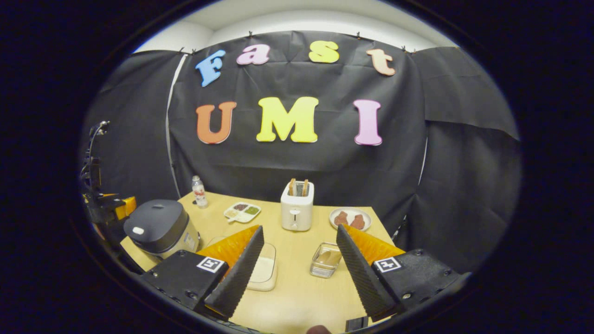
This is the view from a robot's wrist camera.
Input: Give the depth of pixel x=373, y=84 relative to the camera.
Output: ~72.1 cm
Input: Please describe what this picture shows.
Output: A fisheye view shows two gripper jaws over a light wooden table holding kitchen items and food, with a dark backdrop decorated with large letters behind it.
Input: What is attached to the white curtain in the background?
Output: The curtain is black; colorful letters are attached.
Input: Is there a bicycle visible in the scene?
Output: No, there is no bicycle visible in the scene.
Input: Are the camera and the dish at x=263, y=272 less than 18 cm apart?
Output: no
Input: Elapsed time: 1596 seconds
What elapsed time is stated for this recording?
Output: The stated elapsed time is 1596 seconds.
